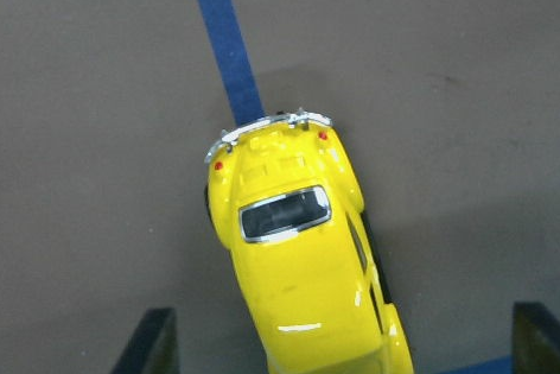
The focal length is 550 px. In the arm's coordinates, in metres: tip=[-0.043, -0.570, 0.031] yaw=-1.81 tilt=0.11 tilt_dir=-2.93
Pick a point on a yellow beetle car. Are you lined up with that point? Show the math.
Yellow beetle car: pixel (282, 192)
Spot straight below the gripper: (340, 317)
Gap right in the image ≈ -0.016 m
Gap up in the image ≈ 0.038 m
Image right, in the arm's axes = (cos(yaw), sin(yaw)) = (cos(-1.81), sin(-1.81)) = (-0.237, -0.972)
Image up, in the arm's axes = (-sin(yaw), cos(yaw)) = (0.972, -0.237)
Move = gap right * image right + gap up * image up = -0.016 * (-0.237, -0.972) + 0.038 * (0.972, -0.237) = (0.041, 0.007) m
New position = tip + move = (-0.043, -0.570) + (0.041, 0.007) = (-0.002, -0.563) m
Distance to move = sqrt(0.041^2 + 0.007^2) = 0.042 m
Lined up (within 0.02 m)? 0.042 >= 0.02, so no
